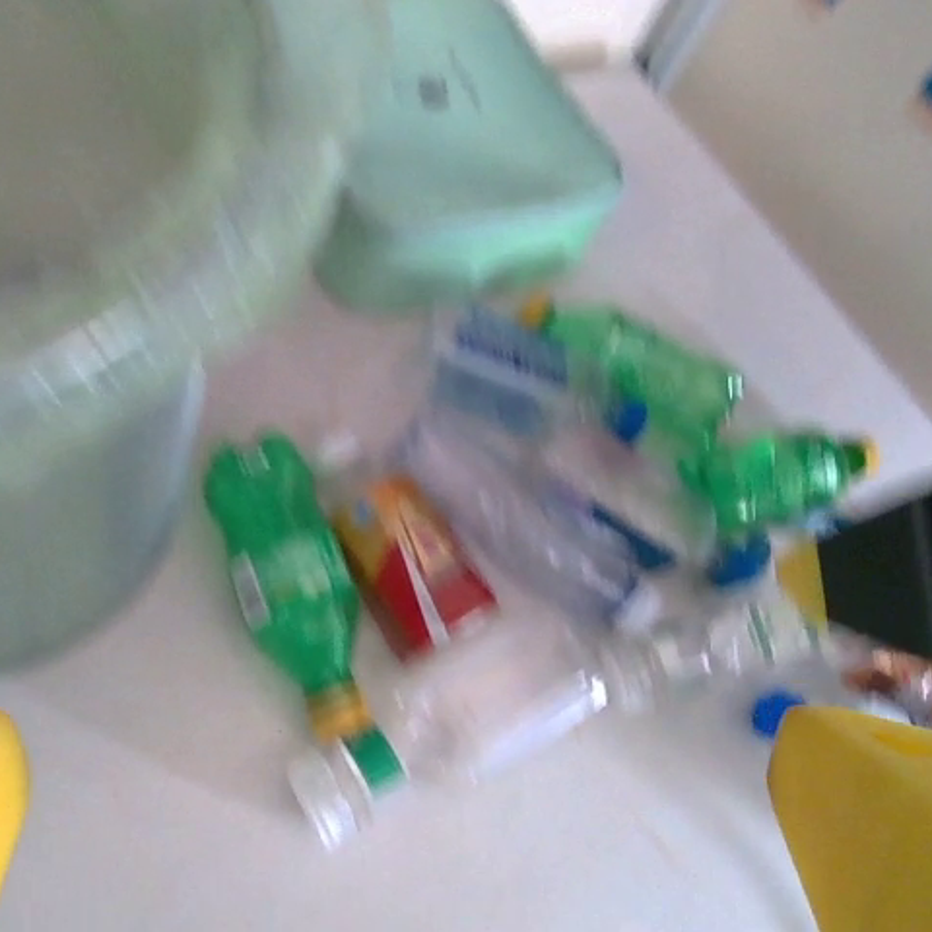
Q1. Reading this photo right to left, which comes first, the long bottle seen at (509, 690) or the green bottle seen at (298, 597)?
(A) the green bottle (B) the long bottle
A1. (B) the long bottle

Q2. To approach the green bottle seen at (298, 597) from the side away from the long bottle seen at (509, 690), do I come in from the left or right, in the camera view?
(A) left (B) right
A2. (A) left

